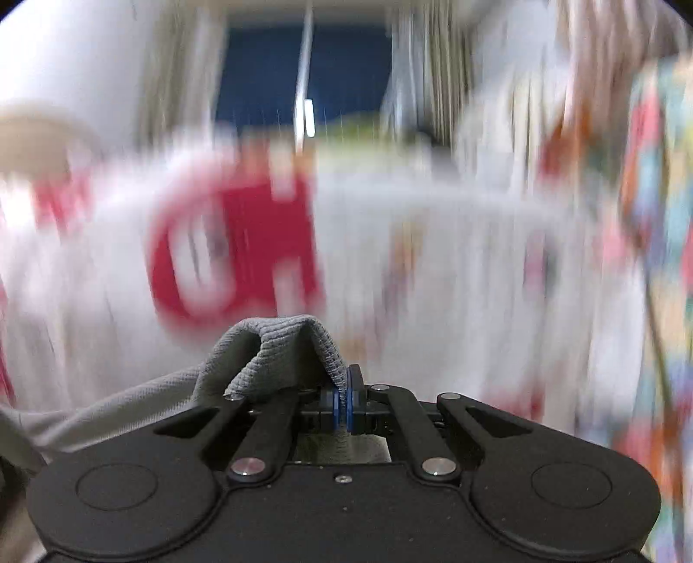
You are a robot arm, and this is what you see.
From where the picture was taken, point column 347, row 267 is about 38 cm away.
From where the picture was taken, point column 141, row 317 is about 37 cm away.
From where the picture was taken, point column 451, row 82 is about 174 cm away.
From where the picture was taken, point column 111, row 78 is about 128 cm away.
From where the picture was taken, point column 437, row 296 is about 39 cm away.
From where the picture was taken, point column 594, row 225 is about 40 cm away.
